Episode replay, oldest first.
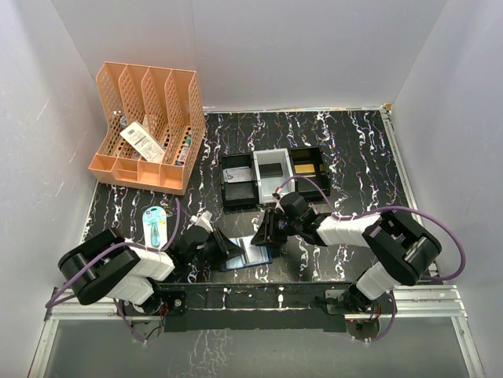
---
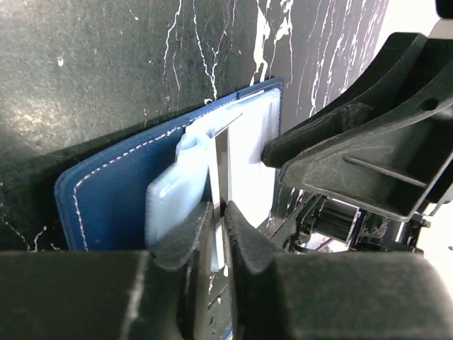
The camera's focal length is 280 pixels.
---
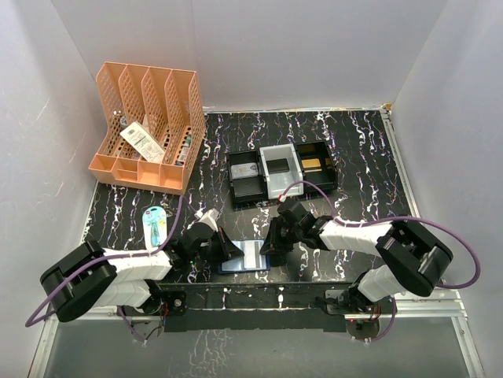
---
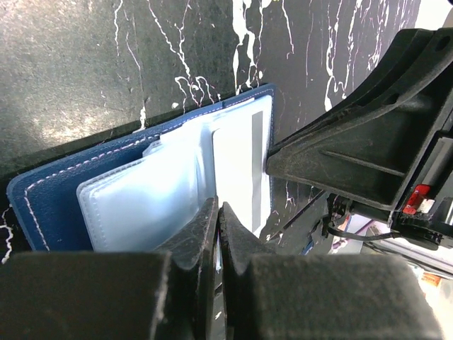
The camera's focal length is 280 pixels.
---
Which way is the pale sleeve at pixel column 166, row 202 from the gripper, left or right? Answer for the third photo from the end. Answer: Left
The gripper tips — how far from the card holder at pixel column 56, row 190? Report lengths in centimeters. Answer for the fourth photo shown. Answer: ~7.8 centimeters
